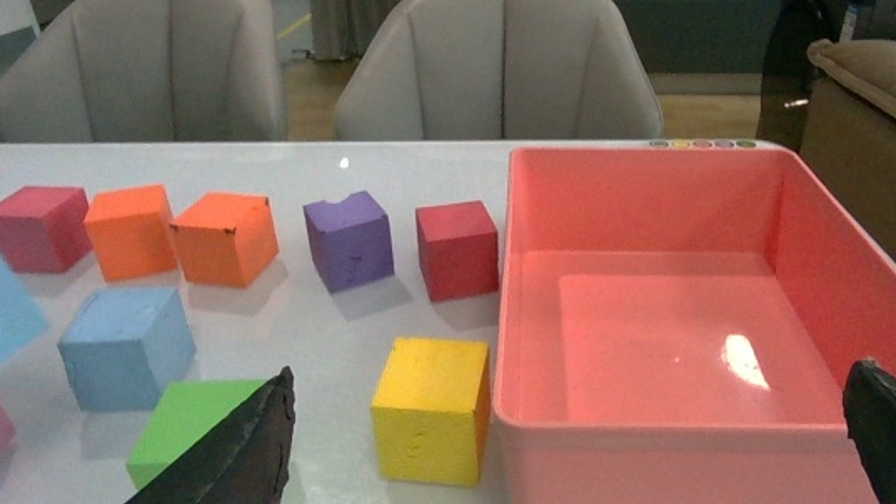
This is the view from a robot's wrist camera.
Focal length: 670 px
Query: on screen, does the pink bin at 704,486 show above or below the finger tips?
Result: In the picture, the pink bin at 704,486 is below the finger tips.
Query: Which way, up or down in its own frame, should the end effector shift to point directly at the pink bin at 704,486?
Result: Go down.
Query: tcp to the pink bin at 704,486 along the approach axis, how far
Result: Approx. 5.7 in.
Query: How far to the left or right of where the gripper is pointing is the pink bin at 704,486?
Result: Just about 3.9 in to the right.
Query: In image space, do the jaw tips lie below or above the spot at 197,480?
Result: The jaw tips appear above the spot at 197,480 in the photo.
